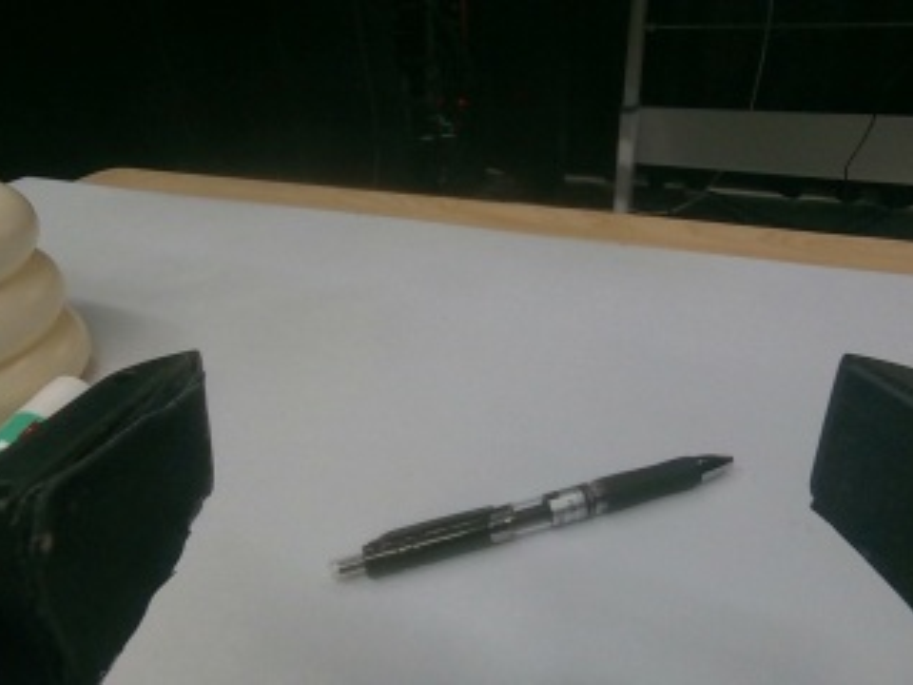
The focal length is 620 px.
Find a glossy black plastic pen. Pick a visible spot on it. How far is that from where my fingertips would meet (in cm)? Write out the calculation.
Where the fingertips would meet: at (495, 378), depth ≈ 11.2 cm
Glossy black plastic pen: at (537, 518), depth ≈ 21.4 cm
Ahead = object depth − fingertip depth = 21.4 − 11.2 = 10.2 cm
Right of the fingertips ≈ 2.2 cm
Down from the fingertips ≈ 5.4 cm
Total distance = √(ahead² + right² + down²) = √(10.2² + 2.2² + 5.4²) = 11.7 cm
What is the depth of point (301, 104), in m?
1.539
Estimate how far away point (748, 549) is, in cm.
20.5
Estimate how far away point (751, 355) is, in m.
0.291
